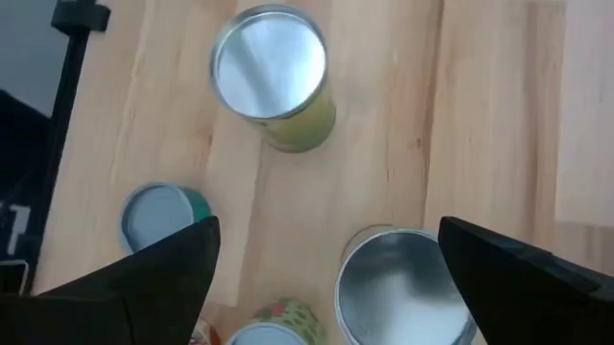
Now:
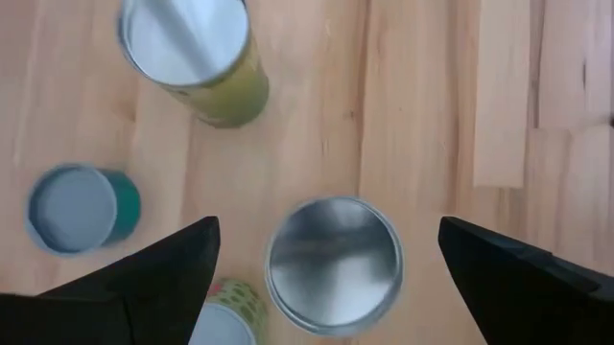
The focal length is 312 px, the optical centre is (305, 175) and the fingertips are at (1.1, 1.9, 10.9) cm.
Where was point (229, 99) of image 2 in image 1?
[301, 128]
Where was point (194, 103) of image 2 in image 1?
[267, 130]
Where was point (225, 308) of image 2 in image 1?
[289, 330]
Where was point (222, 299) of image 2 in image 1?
[285, 320]
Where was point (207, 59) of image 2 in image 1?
[286, 94]
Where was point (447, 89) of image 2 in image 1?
[524, 119]
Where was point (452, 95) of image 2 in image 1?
[530, 125]
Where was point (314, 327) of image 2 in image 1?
out of view
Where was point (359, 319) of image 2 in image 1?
out of view
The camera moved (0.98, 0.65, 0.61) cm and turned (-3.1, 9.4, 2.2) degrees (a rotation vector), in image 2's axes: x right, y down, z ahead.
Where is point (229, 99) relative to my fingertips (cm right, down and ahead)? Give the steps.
Same point in image 1: (301, 128)
Lens distortion: small
Without the rotation = (301, 128) rotated by (3.1, -9.4, -2.2) degrees = (247, 111)
Parallax in x = 247 - 229 = 18 px
Pixels from centre = 247 - 305 = -58 px
Depth = (focal length * move right - pixels from centre * move ahead) / parallax = (312 * 0.98 - (-58) * 0.61) / 18 = (305.76 - (-35.38)) / 18 = 341.14 / 18 = 19.0 cm
Right of the camera = (x - centre x) * depth / focal length = (229 - 305) * 19.0 / 312 = -4.6 cm
Down from the camera = (y - centre y) * depth / focal length = (99 - 175) * 19.0 / 312 = -4.6 cm
Offset = (right, down, depth) - fingertips = (-4.6, -4.6, 19.0) - (1.1, 1.9, 10.9) = (-5.7, -6.5, 8.1) cm
Between the fingers? no
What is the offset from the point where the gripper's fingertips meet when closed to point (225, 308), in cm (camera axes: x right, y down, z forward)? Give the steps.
Same point in image 1: (289, 330)
Lens distortion: small
Without the rotation = (289, 330) rotated by (3.1, -9.4, -2.2) degrees = (244, 314)
Parallax in x = 244 - 225 = 19 px
Pixels from centre = 244 - 305 = -61 px
Depth = (focal length * move right - pixels from centre * move ahead) / parallax = (312 * 0.98 - (-61) * 0.61) / 19 = (305.76 - (-37.21)) / 19 = 342.97 / 19 = 18.1 cm
Right of the camera = (x - centre x) * depth / focal length = (225 - 305) * 18.1 / 312 = -4.6 cm
Down from the camera = (y - centre y) * depth / focal length = (308 - 175) * 18.1 / 312 = 7.7 cm
Offset = (right, down, depth) - fingertips = (-4.6, 7.7, 18.1) - (1.1, 1.9, 10.9) = (-5.7, 5.8, 7.2) cm
Between the fingers? no
